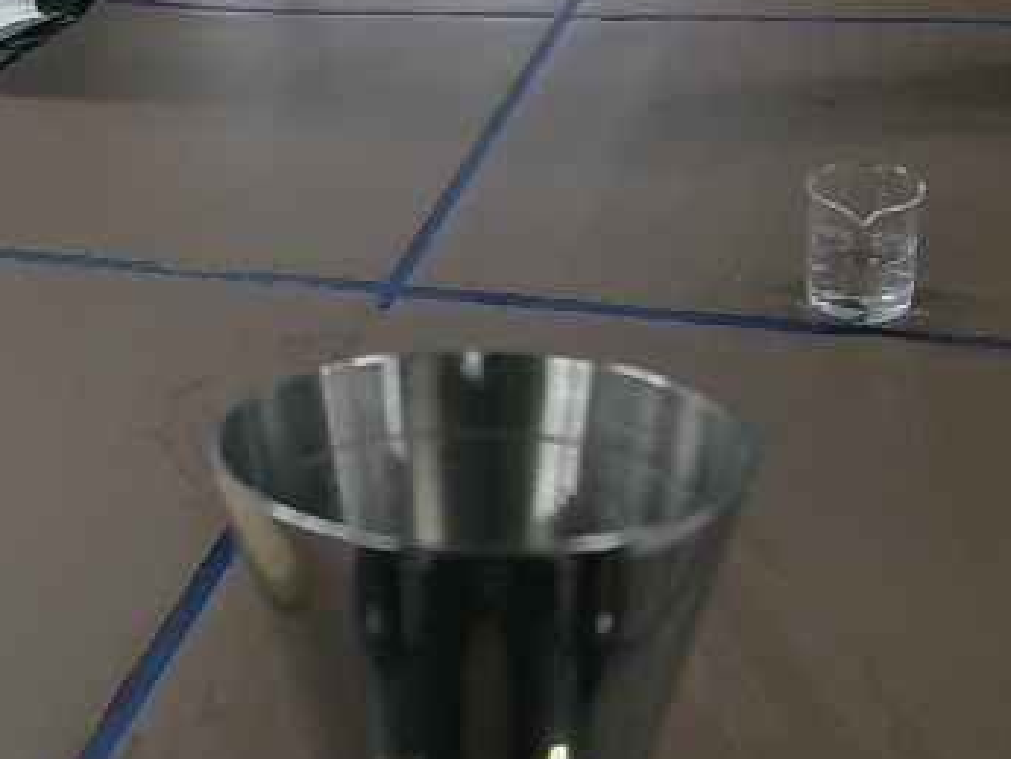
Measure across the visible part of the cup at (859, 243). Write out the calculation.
True size ≈ 4.8 cm
Edges: (806, 240), (920, 247)
Size in the image = √((920 − 806)² + (247 − 240)²) = 114 px
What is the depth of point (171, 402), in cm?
61.0
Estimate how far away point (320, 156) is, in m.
0.832
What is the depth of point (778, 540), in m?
0.490
